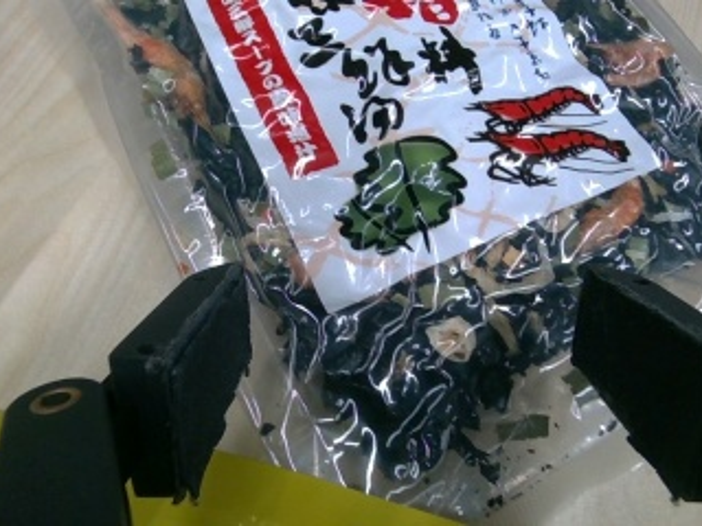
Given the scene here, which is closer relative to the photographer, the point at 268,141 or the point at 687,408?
the point at 687,408

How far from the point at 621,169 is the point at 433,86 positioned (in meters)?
0.056

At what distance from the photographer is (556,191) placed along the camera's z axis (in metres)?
0.121

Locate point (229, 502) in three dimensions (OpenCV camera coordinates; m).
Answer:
(-0.023, 0.046, 0.092)

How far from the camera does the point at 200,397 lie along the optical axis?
0.239 feet

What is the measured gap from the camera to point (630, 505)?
10.9cm

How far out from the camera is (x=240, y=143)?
12.1 cm

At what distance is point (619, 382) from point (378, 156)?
74 mm

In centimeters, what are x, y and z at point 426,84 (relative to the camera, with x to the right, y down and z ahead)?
(2.1, -4.8, 12.8)

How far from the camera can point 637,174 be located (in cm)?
12.5

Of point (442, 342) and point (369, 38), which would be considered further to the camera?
point (369, 38)

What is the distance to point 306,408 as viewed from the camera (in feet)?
0.345

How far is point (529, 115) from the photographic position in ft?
0.420

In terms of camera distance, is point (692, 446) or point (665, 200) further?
point (665, 200)

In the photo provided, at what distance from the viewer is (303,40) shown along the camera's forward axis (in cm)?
13.1

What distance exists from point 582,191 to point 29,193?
0.482 feet

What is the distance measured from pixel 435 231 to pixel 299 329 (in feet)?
0.131

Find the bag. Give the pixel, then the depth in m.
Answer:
(433,220), 0.116 m
